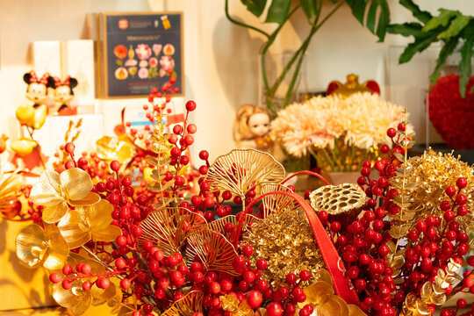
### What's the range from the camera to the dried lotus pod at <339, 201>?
Approximately 1.58m.

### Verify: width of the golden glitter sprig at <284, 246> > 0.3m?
No.

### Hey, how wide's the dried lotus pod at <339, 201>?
Approximately 0.09m.

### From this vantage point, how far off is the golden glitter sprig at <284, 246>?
Approximately 1.54m.

